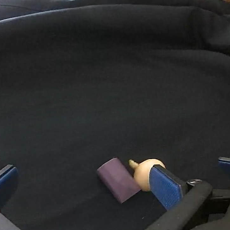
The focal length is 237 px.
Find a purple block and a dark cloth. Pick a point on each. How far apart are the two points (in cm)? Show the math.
Purple block: at (118, 183), depth ~ 19.3 cm
Dark cloth: at (71, 90), depth ~ 26.5 cm
Difference across the image ~ 9.5 cm
Depth difference = 26.5 - 19.3 = 7.2 cm
Distance = sqrt(difference across the image**2 + depth difference**2) = sqrt(9.5**2 + 7.2**2) = 11.9 cm
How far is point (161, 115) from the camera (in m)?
0.259
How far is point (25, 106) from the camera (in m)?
0.244
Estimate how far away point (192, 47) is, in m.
0.332
